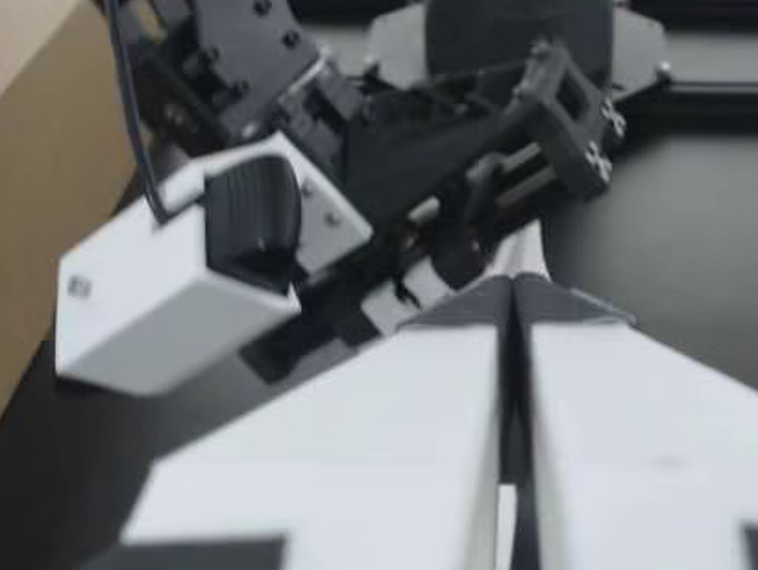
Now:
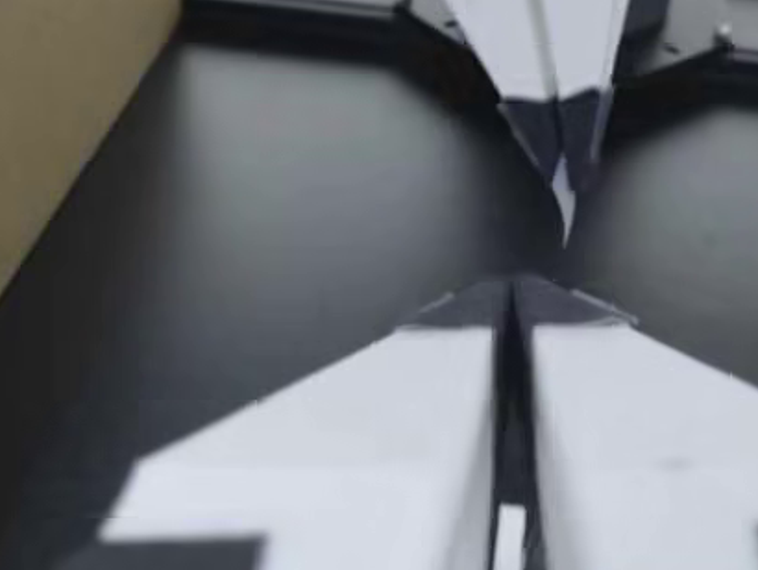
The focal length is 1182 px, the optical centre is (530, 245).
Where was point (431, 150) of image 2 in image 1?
hidden
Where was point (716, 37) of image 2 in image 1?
[657, 74]
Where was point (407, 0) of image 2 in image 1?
[375, 68]
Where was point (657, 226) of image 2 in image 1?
[624, 243]
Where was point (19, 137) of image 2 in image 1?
[40, 215]
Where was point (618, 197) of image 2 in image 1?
[586, 222]
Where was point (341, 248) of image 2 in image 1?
hidden
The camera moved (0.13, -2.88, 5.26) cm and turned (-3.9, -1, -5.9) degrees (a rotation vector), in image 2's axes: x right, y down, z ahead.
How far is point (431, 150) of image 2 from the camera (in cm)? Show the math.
In image 1: hidden, so can't triangulate
Estimated depth ≈ 60.7 cm
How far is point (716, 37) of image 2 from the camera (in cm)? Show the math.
In image 1: (657, 74)
Lens distortion: small
With the camera's turn undone = (657, 74) rotated by (3.9, 1, 5.9) degrees = (701, 6)
Shift in y = 6 - 37 = -31 px
Pixels from centre = 6 - 245 = -239 px
Depth = (focal length × move down - pixels from centre × move ahead) / shift = (1182 × (-2.88) - (-239) × 5.26) / (-31) = (-3404.16 - (-1257.14)) / (-31) = -2147.02 / (-31) = 69.3 cm
